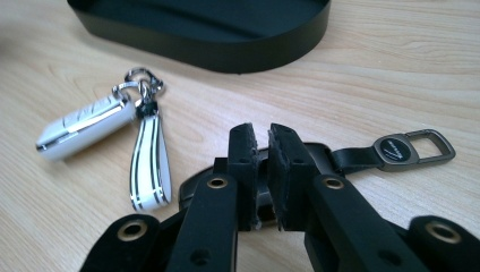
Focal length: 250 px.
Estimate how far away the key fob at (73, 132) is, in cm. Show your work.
Actual size ≈ 6.5 cm
Opposite edges: (38, 150), (133, 102)
Size in pixels = √((133 - 38)² + (150 - 102)²) = 106 px
Depth = focal length · actual size / size in pixels = 250 · 6.5 / 106 = 15.3 cm
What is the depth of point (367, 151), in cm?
13.8
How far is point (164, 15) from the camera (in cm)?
27.2
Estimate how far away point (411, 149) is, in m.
0.137
